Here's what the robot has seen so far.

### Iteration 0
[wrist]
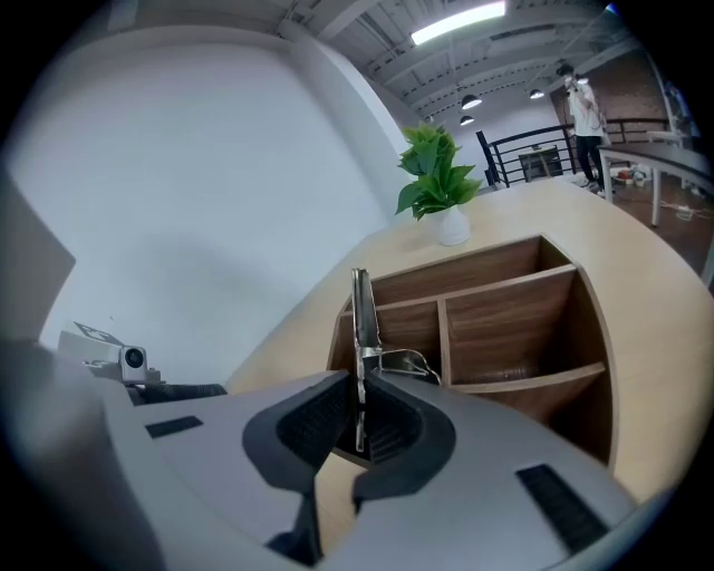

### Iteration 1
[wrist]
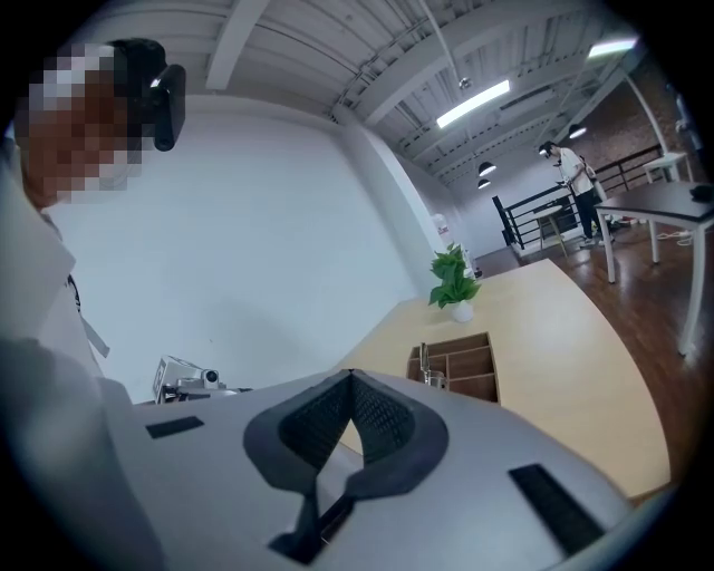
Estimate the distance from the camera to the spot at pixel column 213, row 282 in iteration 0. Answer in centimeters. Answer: I'd estimate 44.7 cm.
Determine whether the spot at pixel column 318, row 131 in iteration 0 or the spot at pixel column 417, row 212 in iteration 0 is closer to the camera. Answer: Going with the spot at pixel column 417, row 212 in iteration 0.
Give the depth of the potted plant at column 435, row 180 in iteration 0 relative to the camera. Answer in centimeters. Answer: 28.5 cm.
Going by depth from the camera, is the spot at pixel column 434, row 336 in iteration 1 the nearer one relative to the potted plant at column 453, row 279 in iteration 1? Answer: No.
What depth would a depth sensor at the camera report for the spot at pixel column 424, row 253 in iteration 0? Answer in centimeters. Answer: Depth: 41.5 cm.
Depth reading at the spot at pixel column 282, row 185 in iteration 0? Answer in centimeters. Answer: I'd estimate 65.1 cm.
